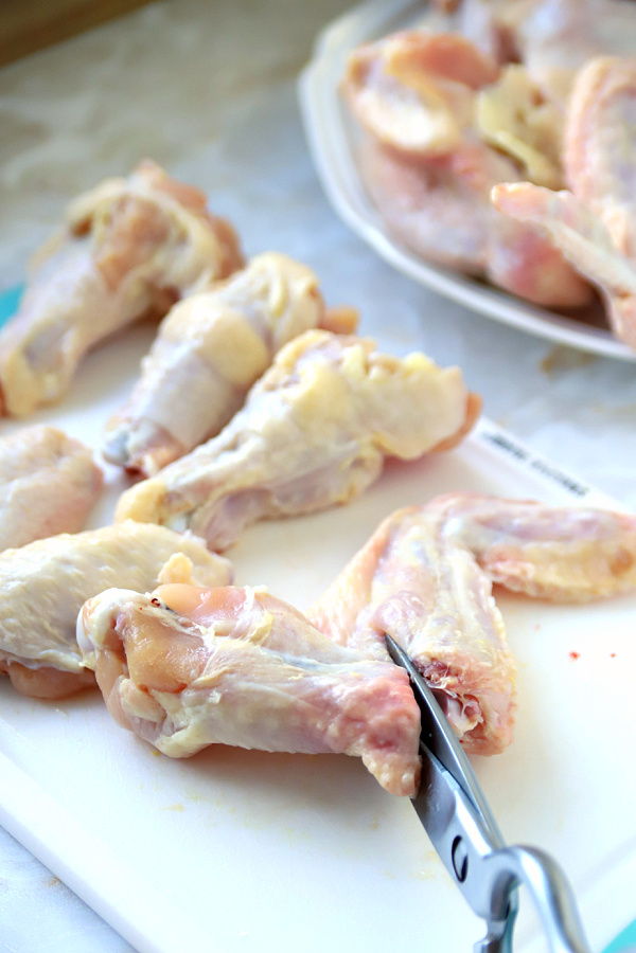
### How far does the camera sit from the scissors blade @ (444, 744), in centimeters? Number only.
30.8

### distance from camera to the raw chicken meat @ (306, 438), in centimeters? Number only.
38.0

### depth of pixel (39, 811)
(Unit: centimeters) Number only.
31.7

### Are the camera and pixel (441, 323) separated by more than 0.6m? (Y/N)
N

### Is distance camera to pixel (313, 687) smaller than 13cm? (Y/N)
N

